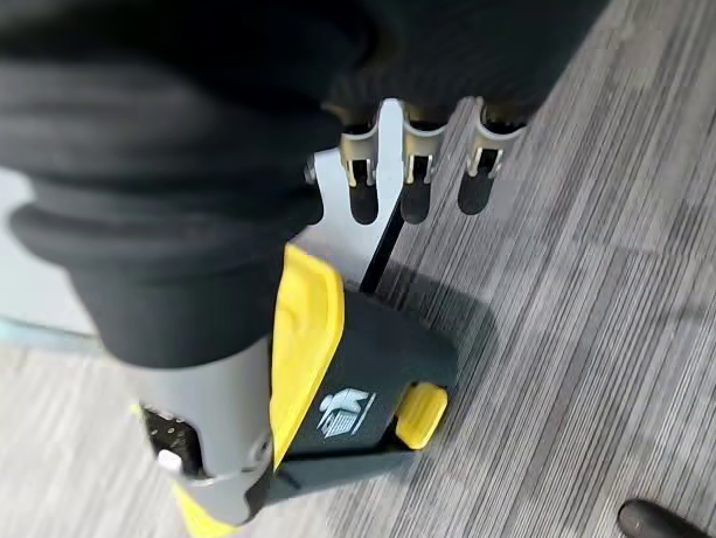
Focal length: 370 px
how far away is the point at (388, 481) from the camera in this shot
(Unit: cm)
69.3cm
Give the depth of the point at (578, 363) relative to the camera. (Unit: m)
0.592m
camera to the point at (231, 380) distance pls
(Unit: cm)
7.0cm
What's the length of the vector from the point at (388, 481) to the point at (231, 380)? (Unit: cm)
73.9cm
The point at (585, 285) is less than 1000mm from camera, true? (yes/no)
Yes
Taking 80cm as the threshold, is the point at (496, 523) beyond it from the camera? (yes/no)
No
